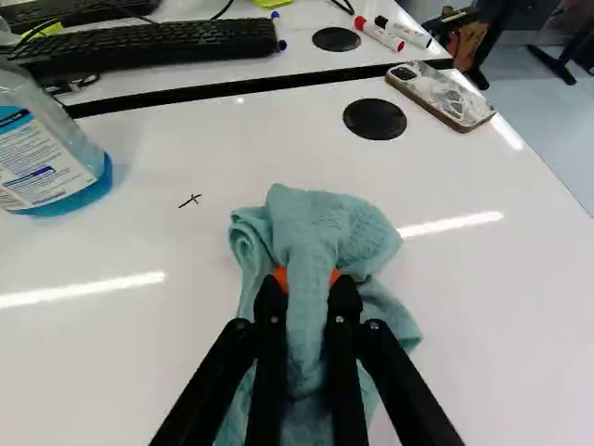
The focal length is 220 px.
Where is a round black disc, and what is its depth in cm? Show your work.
Pixel: (375, 120)
Edge pixels: (342, 119), (406, 119)
Size in pixels = 406 - 342 = 64 px
Real size ≈ 9.1 cm
Distance from the camera = focal length × real size / size in pixels = 220 × 9.1 / 64 = 31.3 cm
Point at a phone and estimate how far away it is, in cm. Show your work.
Pixel: (441, 95)
Edge pixels: (396, 65), (483, 123)
Size in pixels = √((483 - 396)² + (123 - 65)²) = 105 px
Real size ≈ 16.5 cm
Distance from the camera = focal length × real size / size in pixels = 220 × 16.5 / 105 = 34.6 cm
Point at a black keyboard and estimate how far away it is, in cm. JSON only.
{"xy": [148, 46], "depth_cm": 33.7}
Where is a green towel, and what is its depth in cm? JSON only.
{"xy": [319, 228], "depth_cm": 14.8}
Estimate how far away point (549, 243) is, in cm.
22.9
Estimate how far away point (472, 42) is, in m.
1.539
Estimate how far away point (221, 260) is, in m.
0.215
